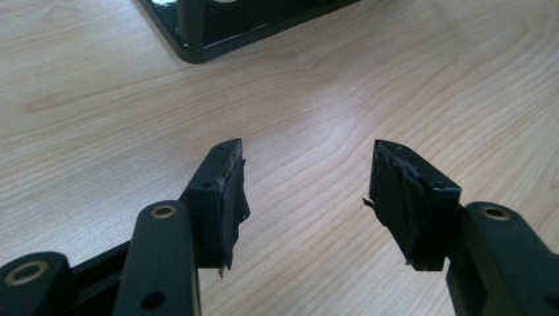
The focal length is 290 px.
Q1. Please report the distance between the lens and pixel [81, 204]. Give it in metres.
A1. 0.14

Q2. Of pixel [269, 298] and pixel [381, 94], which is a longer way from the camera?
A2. pixel [381, 94]

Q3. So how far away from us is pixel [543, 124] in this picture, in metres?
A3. 0.25

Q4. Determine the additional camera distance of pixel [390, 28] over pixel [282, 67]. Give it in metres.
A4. 0.05

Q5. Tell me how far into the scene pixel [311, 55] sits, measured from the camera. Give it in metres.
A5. 0.21

